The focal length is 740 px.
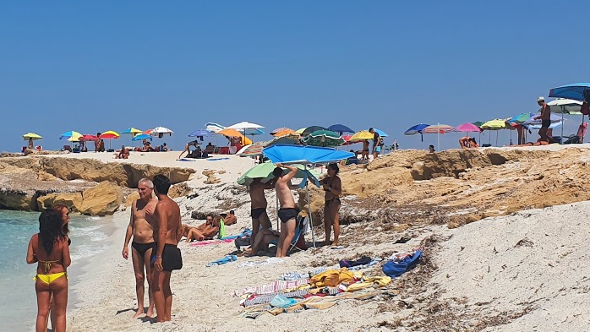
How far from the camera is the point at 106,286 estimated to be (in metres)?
12.5

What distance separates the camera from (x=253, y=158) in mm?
40383

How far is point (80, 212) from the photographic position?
29.4m

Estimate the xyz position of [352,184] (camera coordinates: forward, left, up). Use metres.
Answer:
(17.96, -1.36, -0.46)

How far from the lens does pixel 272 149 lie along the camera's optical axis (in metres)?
12.4

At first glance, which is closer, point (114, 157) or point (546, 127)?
point (546, 127)

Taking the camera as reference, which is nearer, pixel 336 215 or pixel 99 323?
pixel 99 323

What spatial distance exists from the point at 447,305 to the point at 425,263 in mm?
1526

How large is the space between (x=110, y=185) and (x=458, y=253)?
25412 millimetres

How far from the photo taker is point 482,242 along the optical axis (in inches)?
332

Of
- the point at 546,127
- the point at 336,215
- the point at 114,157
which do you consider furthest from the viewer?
the point at 114,157

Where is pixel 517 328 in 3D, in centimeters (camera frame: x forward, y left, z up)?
(591, -172, -127)

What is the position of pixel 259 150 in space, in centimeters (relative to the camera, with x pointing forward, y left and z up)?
(3992, 201, 81)

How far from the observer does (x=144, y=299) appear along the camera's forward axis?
32.7ft

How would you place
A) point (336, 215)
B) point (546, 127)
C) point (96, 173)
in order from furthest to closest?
point (96, 173)
point (546, 127)
point (336, 215)

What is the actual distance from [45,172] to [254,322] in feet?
111

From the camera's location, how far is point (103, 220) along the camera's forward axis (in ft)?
91.6

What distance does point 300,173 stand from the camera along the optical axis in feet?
50.0

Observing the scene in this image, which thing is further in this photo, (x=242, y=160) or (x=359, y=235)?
(x=242, y=160)

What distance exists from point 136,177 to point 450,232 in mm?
28091

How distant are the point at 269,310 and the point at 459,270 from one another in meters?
2.13

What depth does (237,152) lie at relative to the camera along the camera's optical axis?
44.8 metres

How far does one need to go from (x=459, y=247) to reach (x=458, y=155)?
445 inches
